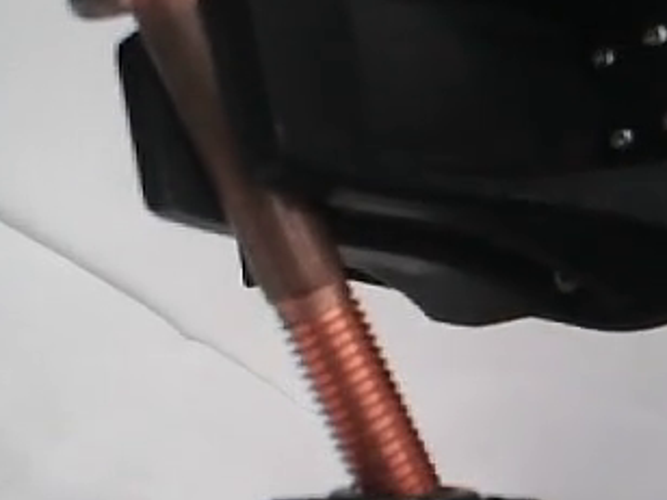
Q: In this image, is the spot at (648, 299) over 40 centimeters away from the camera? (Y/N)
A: N.
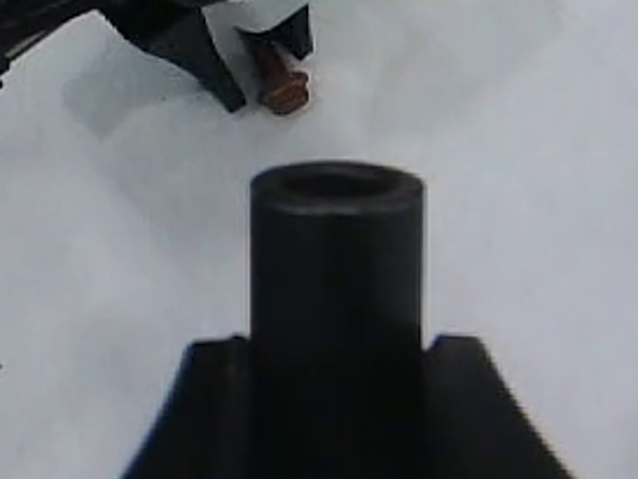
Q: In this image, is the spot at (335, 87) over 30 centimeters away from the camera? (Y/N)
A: Y.
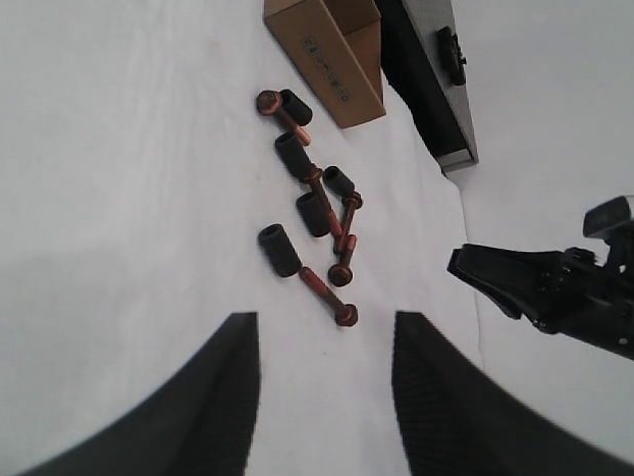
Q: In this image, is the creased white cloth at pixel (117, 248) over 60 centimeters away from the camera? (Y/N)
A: N.
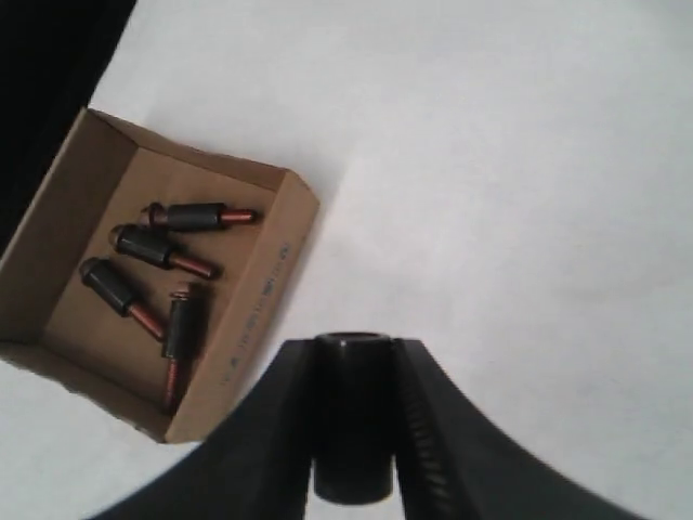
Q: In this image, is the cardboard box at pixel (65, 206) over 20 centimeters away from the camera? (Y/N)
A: Y.
